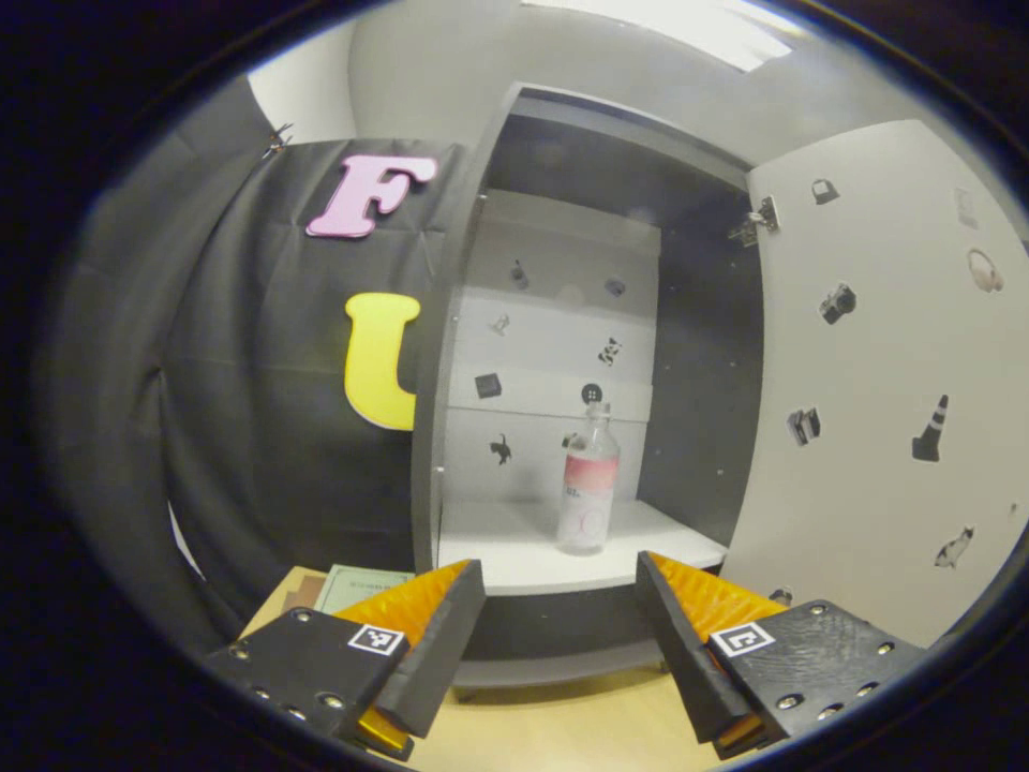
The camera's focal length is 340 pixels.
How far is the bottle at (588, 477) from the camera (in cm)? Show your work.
Real size ≈ 6.1 cm
Edge pixels: (564, 475), (616, 481)
Size in pixels = √((616 - 564)² + (481 - 475)²) = 52 px
Depth = focal length × real size / size in pixels = 340 × 6.1 / 52 = 39.9 cm
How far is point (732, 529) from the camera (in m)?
0.380
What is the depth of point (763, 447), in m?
0.353
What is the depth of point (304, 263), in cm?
59.3
